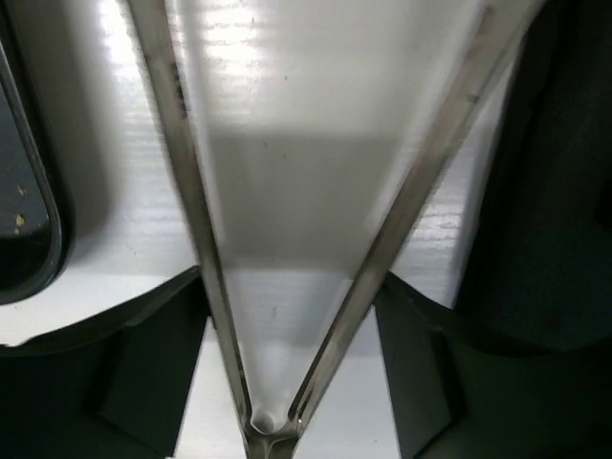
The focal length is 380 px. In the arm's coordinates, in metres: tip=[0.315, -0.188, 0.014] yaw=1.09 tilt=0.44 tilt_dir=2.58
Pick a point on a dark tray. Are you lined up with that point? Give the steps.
Dark tray: at (34, 209)
Going straight down, the gripper lands at: (290, 271)
Offset right in the image ≈ -0.094 m
Offset up in the image ≈ 0.027 m
Image right, in the arm's axes = (cos(yaw), sin(yaw)) = (cos(1.09), sin(1.09)) = (0.462, 0.887)
Image up, in the arm's axes = (-sin(yaw), cos(yaw)) = (-0.887, 0.462)
Move = offset right * image right + offset up * image up = -0.094 * (0.462, 0.887) + 0.027 * (-0.887, 0.462) = (-0.067, -0.071) m
Target = tip + move = (0.315, -0.188) + (-0.067, -0.071) = (0.248, -0.259) m
Length of the move = sqrt((-0.067)^2 + (-0.071)^2) = 0.098 m
Lined up (within 0.02 m)? 0.098 >= 0.02, so no
